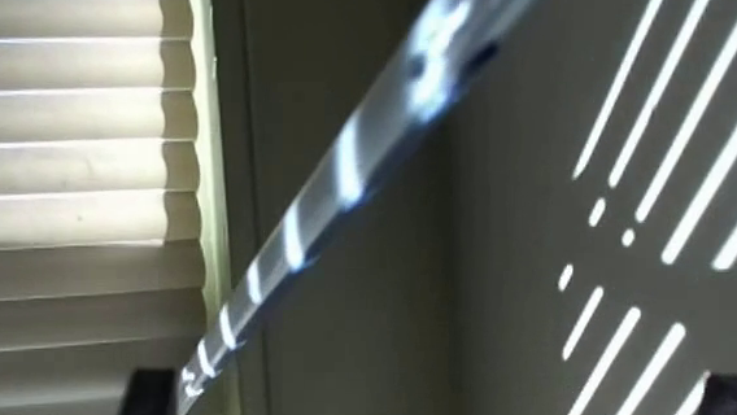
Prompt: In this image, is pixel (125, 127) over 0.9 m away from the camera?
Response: no

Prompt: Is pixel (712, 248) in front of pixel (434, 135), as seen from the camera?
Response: yes

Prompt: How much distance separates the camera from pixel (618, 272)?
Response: 0.319 m

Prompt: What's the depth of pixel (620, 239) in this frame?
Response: 0.317 m

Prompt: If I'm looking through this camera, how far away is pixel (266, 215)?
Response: 0.400 m

